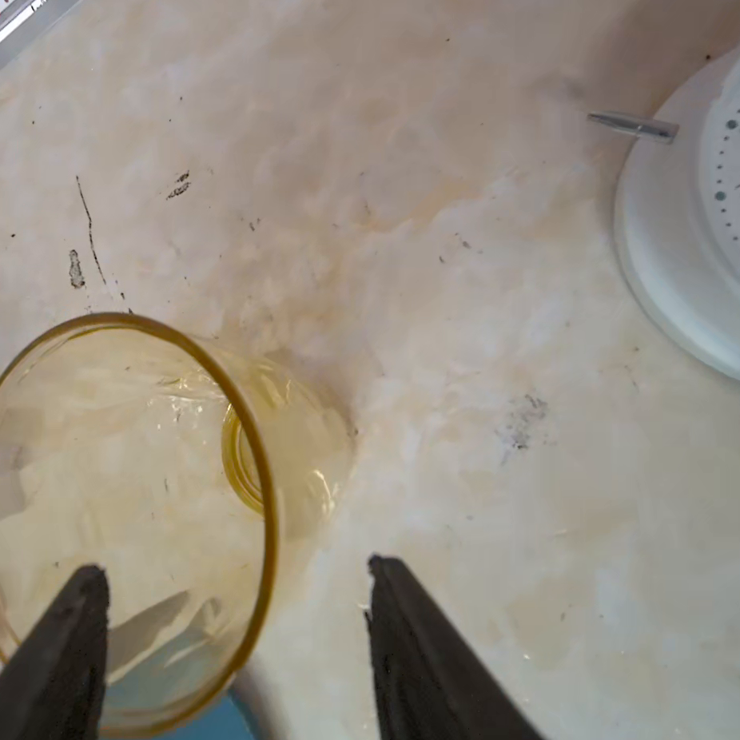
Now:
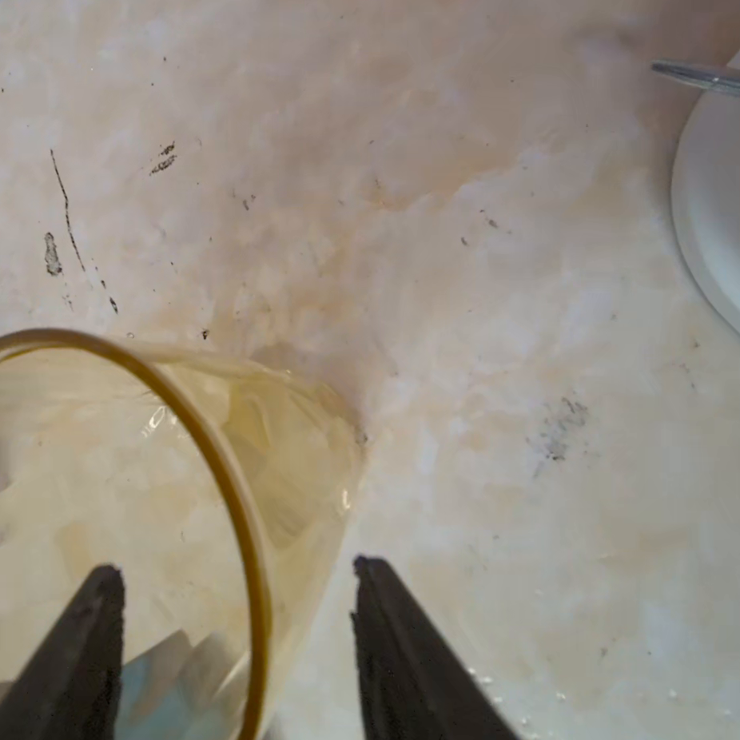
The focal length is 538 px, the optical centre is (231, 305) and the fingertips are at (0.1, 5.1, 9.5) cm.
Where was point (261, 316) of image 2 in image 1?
[265, 325]
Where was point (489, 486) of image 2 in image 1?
[463, 472]
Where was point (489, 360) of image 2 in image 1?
[463, 362]
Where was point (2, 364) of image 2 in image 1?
[68, 345]
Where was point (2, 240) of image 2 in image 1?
[30, 256]
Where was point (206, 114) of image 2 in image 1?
[218, 147]
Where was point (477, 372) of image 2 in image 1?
[453, 373]
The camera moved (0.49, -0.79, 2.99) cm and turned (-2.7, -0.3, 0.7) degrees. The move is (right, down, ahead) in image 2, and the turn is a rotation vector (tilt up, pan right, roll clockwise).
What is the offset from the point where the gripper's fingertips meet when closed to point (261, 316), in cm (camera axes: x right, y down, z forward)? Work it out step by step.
Same point in image 1: (265, 325)
Lens distortion: small
Without the rotation = (265, 325) rotated by (2.7, 0.3, -0.7) degrees = (268, 299)
Disparity in y = 299 - 316 = -17 px
Pixels from centre = 299 - 305 = -6 px
Depth = (focal length · move down - pixels from centre · move ahead) / disparity = (538 · (-0.79) - (-6) · 2.99) / (-17) = (-425.02 - (-17.94)) / (-17) = -407.08 / (-17) = 23.9 cm
Right of the camera = (x - centre x) · depth / focal length = (261 - 231) · 23.9 / 538 = 1.3 cm
Down from the camera = (y - centre y) · depth / focal length = (316 - 305) · 23.9 / 538 = 0.5 cm
Offset = (right, down, depth) - fingertips = (1.3, 0.5, 23.9) - (0.1, 5.1, 9.5) = (1.2, -4.6, 14.4) cm
Between the fingers? no
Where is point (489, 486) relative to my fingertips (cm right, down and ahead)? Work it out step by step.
Same point in image 1: (463, 472)
Lens distortion: small
Without the rotation = (463, 472) rotated by (2.7, 0.3, -0.7) degrees = (465, 442)
Disparity in y = 442 - 486 = -44 px
Pixels from centre = 442 - 305 = 137 px
Depth = (focal length · move down - pixels from centre · move ahead) / disparity = (538 · (-0.79) - 137 · 2.99) / (-44) = (-425.02 - 409.63) / (-44) = -834.65 / (-44) = 19.0 cm
Right of the camera ≈ 9.1 cm
Down from the camera ≈ 6.0 cm
Offset = (right, down, depth) - fingertips = (9.1, 6.0, 19.0) - (0.1, 5.1, 9.5) = (9.0, 0.9, 9.5) cm
Between the fingers? no
